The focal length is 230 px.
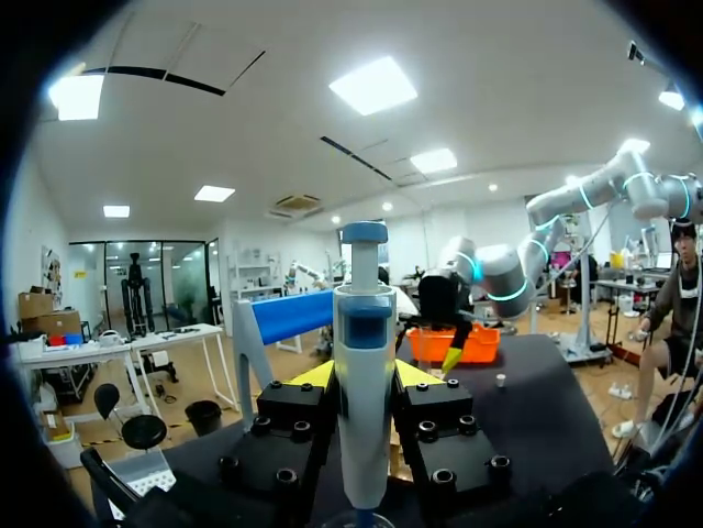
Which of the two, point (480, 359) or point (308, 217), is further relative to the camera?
point (308, 217)

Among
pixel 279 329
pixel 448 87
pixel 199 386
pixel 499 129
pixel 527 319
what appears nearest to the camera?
pixel 279 329

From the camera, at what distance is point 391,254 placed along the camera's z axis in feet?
19.844

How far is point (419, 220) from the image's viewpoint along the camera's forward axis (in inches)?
221.48

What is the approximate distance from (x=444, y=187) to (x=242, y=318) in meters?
4.475

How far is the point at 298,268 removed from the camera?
3003 mm

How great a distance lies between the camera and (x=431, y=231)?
549.0 centimetres

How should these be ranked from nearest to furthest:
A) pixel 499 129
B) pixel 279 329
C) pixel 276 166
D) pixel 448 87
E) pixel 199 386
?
pixel 279 329 → pixel 448 87 → pixel 199 386 → pixel 499 129 → pixel 276 166

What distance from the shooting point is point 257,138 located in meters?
2.051

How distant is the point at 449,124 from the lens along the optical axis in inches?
84.25

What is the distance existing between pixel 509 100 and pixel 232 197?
4.262 meters

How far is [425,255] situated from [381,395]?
18.861 feet

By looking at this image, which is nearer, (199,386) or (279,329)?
(279,329)

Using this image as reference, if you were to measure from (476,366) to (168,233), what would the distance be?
6267 mm

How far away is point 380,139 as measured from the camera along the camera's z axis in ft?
8.105

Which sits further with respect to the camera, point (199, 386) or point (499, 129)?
point (499, 129)

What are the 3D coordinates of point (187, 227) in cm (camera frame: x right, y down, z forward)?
(-420.1, -114.7, 433.4)

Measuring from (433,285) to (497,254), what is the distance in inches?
7.30

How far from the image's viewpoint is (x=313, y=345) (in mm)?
3528

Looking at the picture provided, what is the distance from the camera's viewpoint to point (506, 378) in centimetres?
46.5

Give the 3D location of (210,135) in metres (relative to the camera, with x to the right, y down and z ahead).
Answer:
(-1.607, -1.466, 1.735)

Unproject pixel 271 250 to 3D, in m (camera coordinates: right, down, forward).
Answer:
(-2.123, -0.579, 5.134)

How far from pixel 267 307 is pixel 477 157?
145.45 inches
